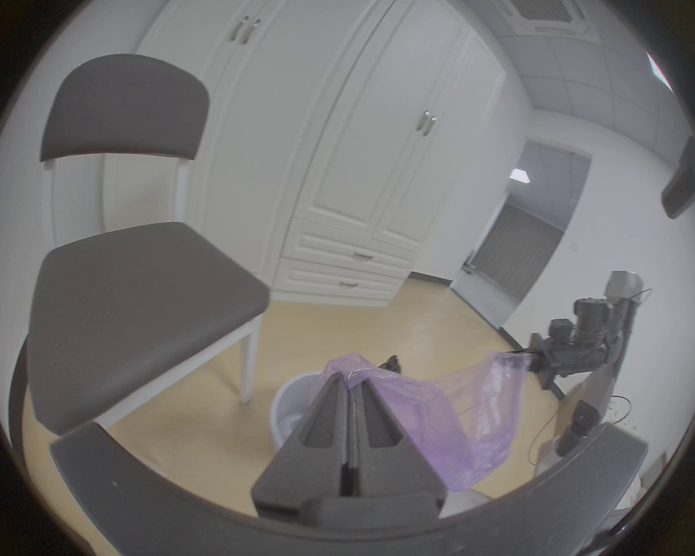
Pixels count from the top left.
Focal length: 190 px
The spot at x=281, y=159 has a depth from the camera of 57 cm.
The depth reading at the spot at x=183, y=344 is 16 cm.
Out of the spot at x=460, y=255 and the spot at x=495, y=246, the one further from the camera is the spot at x=495, y=246.
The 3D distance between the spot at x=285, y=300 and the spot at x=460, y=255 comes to 227 cm.
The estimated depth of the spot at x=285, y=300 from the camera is 96 cm.
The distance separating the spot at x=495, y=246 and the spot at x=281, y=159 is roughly 744 cm.
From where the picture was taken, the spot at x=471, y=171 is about 151 cm away.
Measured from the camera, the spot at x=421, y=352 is 103 cm away.
